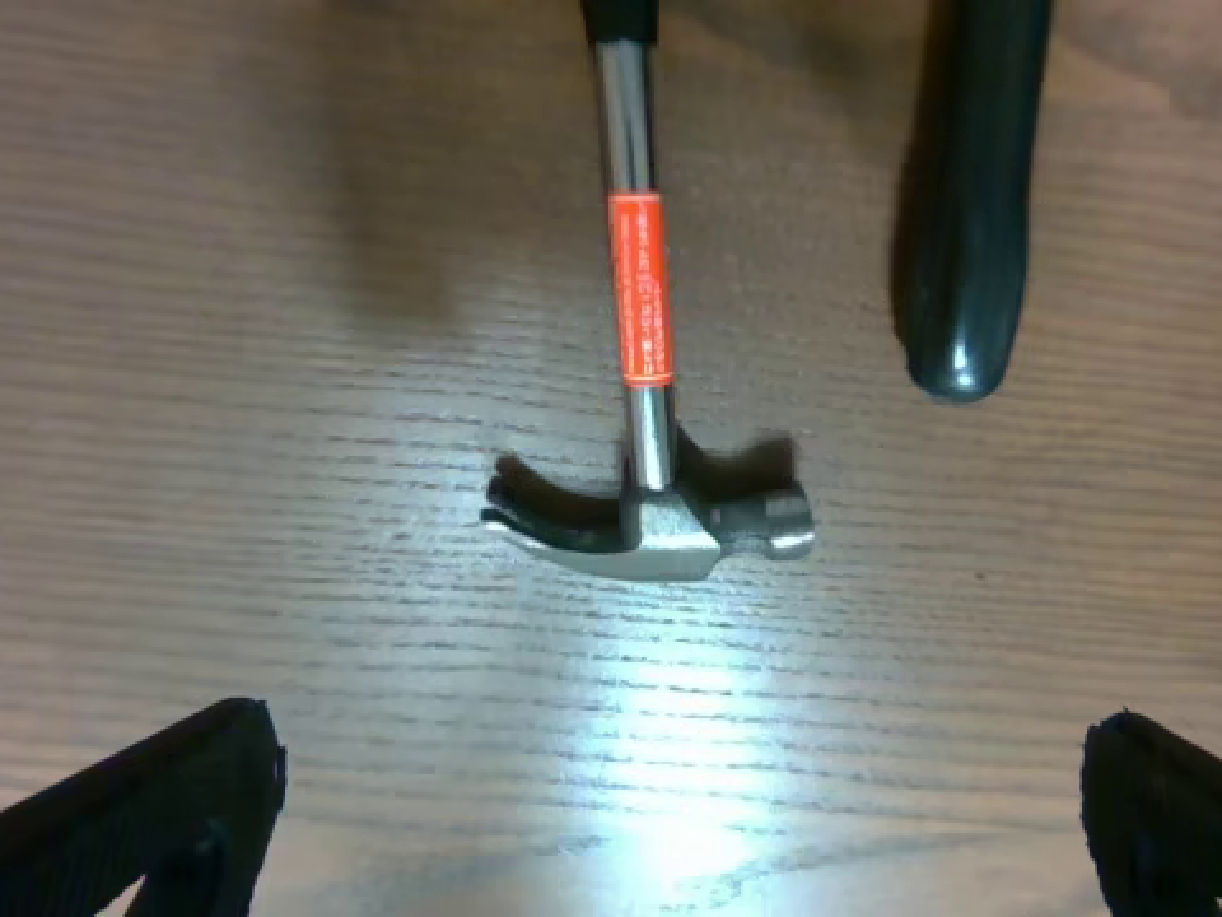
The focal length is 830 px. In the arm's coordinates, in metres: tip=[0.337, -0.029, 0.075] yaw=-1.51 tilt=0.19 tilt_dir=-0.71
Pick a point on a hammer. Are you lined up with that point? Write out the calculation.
Hammer: at (660, 543)
Spot straight below the gripper: (632, 515)
Gap right in the image ≈ 0.006 m
Gap up in the image ≈ -0.006 m
Image right, in the arm's axes = (cos(yaw), sin(yaw)) = (cos(-1.51), sin(-1.51)) = (0.061, -0.998)
Image up, in the arm's axes = (-sin(yaw), cos(yaw)) = (0.998, 0.061)
Move = gap right · image right + gap up · image up = 0.006 · (0.061, -0.998) + (-0.006) · (0.998, 0.061) = (-0.006, -0.006) m
New position = tip + move = (0.337, -0.029) + (-0.006, -0.006) = (0.331, -0.035) m
Distance to move = √((-0.006)² + (-0.006)²) = 0.008 m
Lined up (within 0.02 m)? 0.008 < 0.02, so yes
